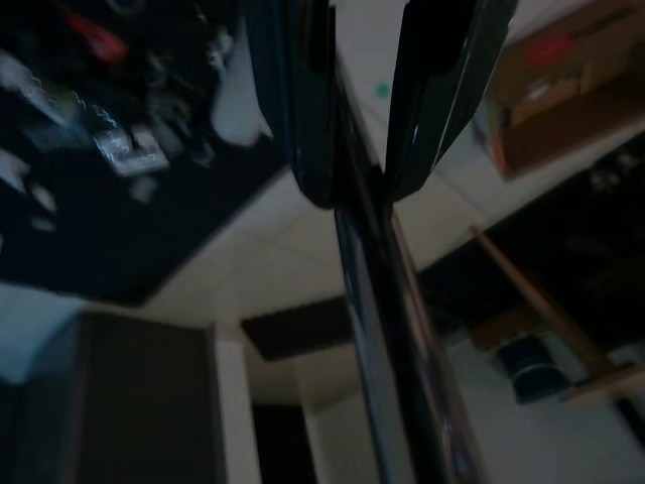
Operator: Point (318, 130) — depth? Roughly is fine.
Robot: 74 mm
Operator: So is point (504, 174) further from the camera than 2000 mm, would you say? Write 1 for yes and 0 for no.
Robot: 0
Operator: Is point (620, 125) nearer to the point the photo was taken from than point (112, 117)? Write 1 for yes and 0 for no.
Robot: 0
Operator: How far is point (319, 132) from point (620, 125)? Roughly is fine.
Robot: 1154 mm
